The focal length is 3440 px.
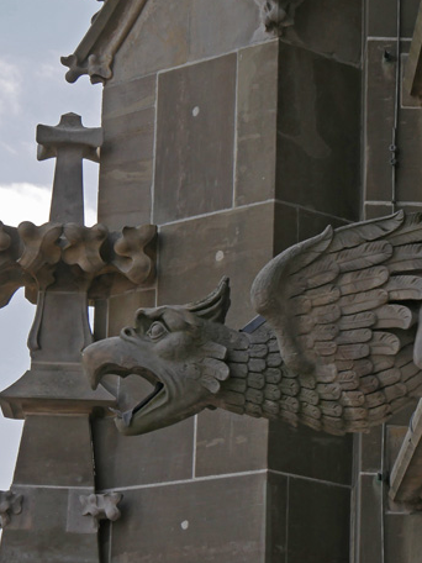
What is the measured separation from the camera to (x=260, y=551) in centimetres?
1148

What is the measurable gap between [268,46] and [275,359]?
460 centimetres

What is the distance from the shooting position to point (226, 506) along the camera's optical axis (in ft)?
38.6

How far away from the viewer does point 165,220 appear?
1284 cm

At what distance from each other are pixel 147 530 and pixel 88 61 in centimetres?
239

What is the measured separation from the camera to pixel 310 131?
1264cm

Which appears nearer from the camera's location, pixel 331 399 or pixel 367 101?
pixel 331 399

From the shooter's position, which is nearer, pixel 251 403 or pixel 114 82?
pixel 251 403

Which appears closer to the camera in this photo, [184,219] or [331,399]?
[331,399]

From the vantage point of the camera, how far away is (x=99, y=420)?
12602 mm

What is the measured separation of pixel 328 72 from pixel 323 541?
1.98m

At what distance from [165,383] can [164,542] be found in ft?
12.7

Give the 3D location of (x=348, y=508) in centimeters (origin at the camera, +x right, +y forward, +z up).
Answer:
(48, 1195, -79)

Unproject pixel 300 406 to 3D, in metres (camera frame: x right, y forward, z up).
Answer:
(0.21, 8.13, -0.30)

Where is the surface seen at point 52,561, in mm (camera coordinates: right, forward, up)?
(-557, 12084, -981)

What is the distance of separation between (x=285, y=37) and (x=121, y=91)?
1016 mm

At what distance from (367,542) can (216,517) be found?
1.78ft

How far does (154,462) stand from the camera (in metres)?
12.2

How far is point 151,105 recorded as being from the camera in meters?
13.3

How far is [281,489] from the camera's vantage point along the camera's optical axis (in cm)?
1168

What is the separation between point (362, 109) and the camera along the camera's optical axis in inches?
506
